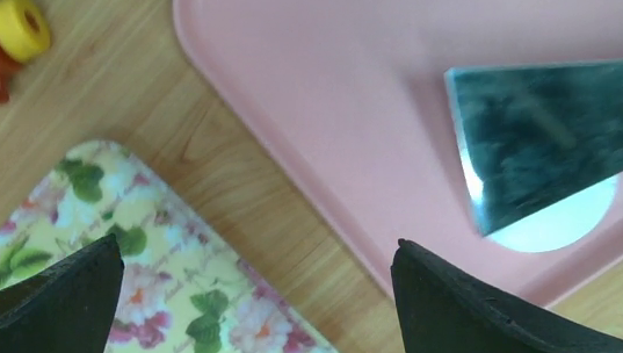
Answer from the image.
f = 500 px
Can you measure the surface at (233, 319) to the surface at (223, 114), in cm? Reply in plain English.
The segment joining the surface at (233, 319) and the surface at (223, 114) has a length of 10.1 cm.

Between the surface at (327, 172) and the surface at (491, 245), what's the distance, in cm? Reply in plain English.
The straight-line distance between the surface at (327, 172) and the surface at (491, 245) is 8.4 cm.

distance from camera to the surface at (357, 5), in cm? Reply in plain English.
The camera sees the surface at (357, 5) at a depth of 22.5 cm.

